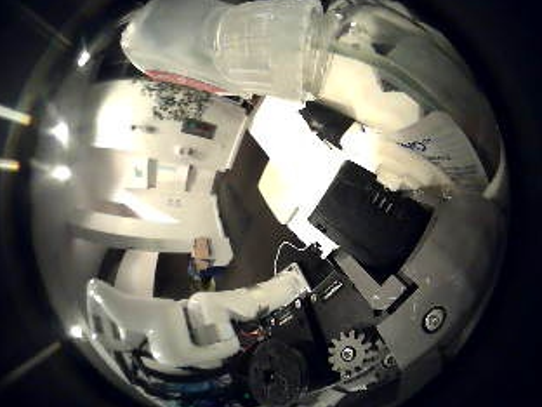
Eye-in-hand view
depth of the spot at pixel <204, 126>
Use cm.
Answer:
238.6 cm.
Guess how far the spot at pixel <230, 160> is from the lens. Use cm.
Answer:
320.8 cm.
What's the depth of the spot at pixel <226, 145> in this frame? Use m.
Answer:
2.919 m.
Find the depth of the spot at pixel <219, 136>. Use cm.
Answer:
270.8 cm.
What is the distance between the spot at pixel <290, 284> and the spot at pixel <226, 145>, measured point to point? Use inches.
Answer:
127.1 in.
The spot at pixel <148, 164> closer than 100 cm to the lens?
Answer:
No.
